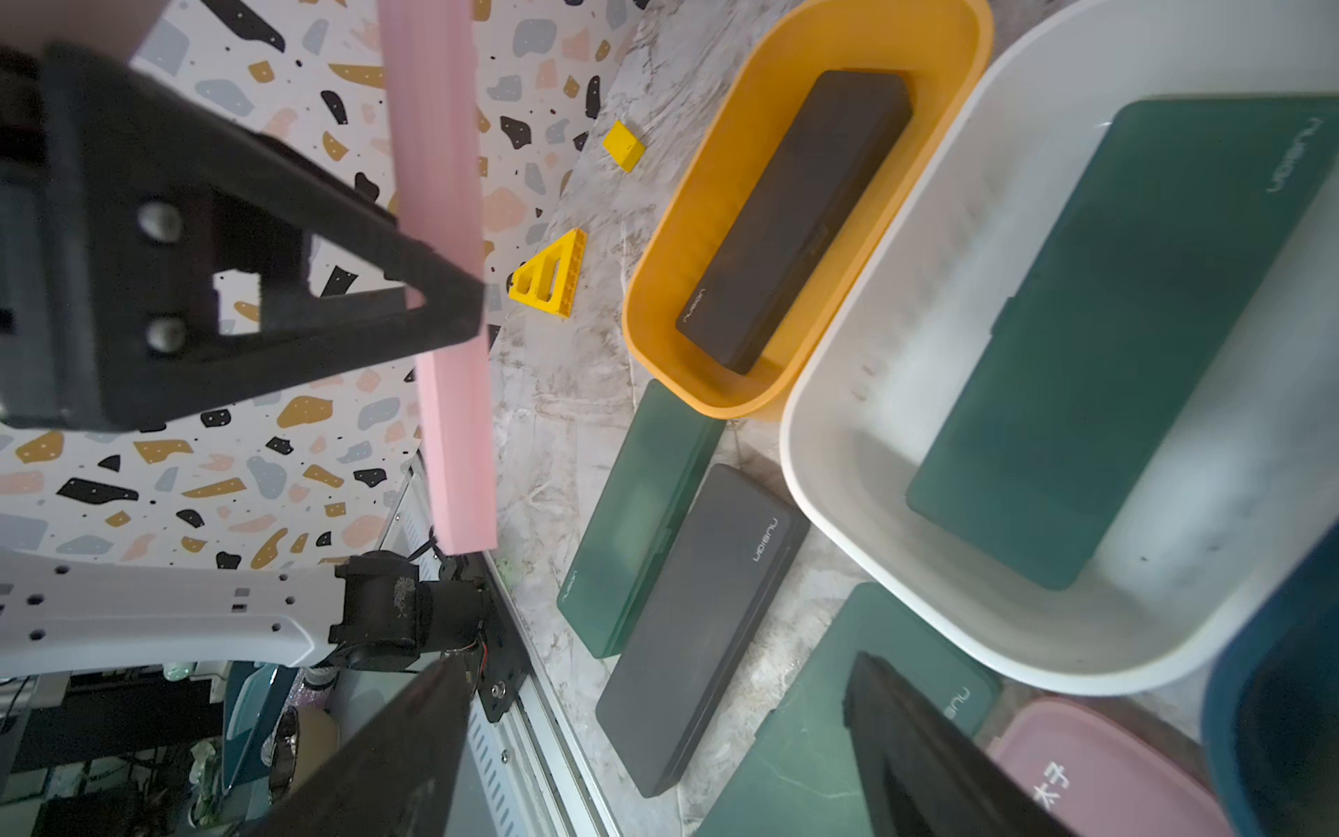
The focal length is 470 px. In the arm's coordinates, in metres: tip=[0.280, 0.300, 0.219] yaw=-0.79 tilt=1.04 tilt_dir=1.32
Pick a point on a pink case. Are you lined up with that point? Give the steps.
Pink case: at (1109, 786)
Spot straight below the gripper: (916, 645)
Error right in the image ≈ 0.057 m
Error up in the image ≈ -0.043 m
Image right, in the arm's axes = (cos(yaw), sin(yaw)) = (cos(-0.79), sin(-0.79)) = (0.704, -0.710)
Image up, in the arm's axes = (-sin(yaw), cos(yaw)) = (0.710, 0.704)
Move = error right · image right + error up · image up = 0.057 · (0.704, -0.710) + (-0.043) · (0.710, 0.704) = (0.010, -0.071) m
Target = tip + move = (0.280, 0.300) + (0.010, -0.071) = (0.290, 0.229) m
Length of the move = √(0.010² + (-0.071)²) = 0.072 m
Lined up (within 0.02 m)? 0.072 ≥ 0.02, so no
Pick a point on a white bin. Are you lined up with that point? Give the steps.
White bin: at (1192, 545)
Spot straight below the gripper: (916, 645)
Error right in the image ≈ 0.102 m
Error up in the image ≈ 0.037 m
Image right, in the arm's axes = (cos(yaw), sin(yaw)) = (cos(-0.79), sin(-0.79)) = (0.704, -0.710)
Image up, in the arm's axes = (-sin(yaw), cos(yaw)) = (0.710, 0.704)
Move = error right · image right + error up · image up = 0.102 · (0.704, -0.710) + 0.037 · (0.710, 0.704) = (0.098, -0.046) m
Target = tip + move = (0.280, 0.300) + (0.098, -0.046) = (0.378, 0.254) m
Length of the move = √(0.098² + (-0.046)²) = 0.108 m
Lined up (within 0.02 m)? 0.108 ≥ 0.02, so no
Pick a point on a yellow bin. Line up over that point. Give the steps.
Yellow bin: at (918, 39)
Spot straight below the gripper: (916, 645)
Error right in the image ≈ 0.062 m
Error up in the image ≈ 0.310 m
Image right, in the arm's axes = (cos(yaw), sin(yaw)) = (cos(-0.79), sin(-0.79)) = (0.704, -0.710)
Image up, in the arm's axes = (-sin(yaw), cos(yaw)) = (0.710, 0.704)
Move = error right · image right + error up · image up = 0.062 · (0.704, -0.710) + 0.310 · (0.710, 0.704) = (0.264, 0.174) m
Target = tip + move = (0.280, 0.300) + (0.264, 0.174) = (0.544, 0.474) m
Length of the move = √(0.264² + 0.174²) = 0.316 m
Lined up before moving (within 0.02 m)? 0.316 ≥ 0.02, so no
